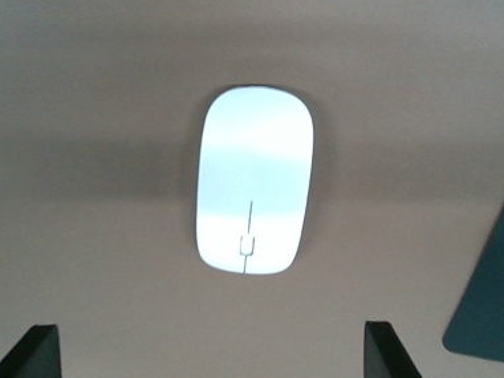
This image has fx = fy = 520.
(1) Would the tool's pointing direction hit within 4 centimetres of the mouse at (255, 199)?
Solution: yes
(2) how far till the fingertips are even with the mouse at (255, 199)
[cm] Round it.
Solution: 12 centimetres
